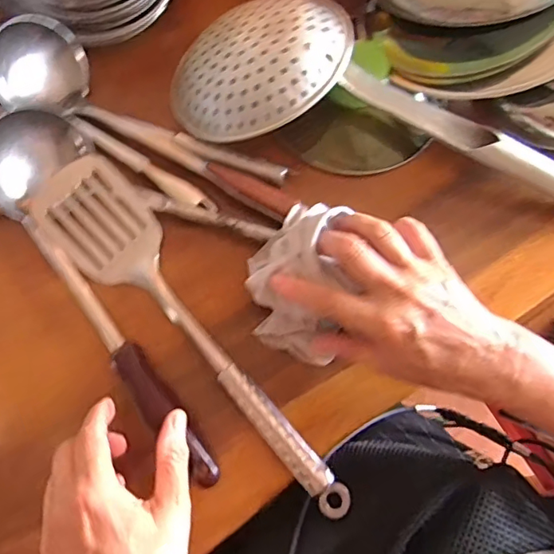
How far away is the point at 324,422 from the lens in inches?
16.05

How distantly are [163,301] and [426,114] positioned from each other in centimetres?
27.2

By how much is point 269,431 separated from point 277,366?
2.01 inches

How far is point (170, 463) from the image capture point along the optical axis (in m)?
0.34

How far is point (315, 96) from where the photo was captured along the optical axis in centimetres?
38.6

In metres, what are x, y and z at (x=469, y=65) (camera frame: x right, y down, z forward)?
(0.168, -0.185, 0.424)

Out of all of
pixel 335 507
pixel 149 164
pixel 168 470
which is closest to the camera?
pixel 168 470

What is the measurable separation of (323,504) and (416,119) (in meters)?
0.31

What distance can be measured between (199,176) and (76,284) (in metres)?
0.14

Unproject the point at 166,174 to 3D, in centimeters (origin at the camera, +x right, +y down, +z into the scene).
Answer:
(-9.9, -9.2, 43.6)

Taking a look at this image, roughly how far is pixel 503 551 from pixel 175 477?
0.705 feet

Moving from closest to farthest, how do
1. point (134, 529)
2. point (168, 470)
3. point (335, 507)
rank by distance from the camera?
point (134, 529) → point (168, 470) → point (335, 507)

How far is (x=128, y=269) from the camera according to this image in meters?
0.42

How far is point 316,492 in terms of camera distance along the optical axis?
390mm

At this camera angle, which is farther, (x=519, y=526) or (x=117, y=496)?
(x=519, y=526)

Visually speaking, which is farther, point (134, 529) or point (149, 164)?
point (149, 164)

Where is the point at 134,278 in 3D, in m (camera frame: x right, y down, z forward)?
(-0.120, 0.000, 0.424)

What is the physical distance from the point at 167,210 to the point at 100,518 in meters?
0.22

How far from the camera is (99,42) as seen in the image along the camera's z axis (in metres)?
0.45

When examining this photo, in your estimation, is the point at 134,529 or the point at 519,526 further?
the point at 519,526

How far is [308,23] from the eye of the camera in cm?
39.6

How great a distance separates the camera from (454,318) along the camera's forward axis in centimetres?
34.8

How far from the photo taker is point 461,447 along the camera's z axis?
0.56 metres
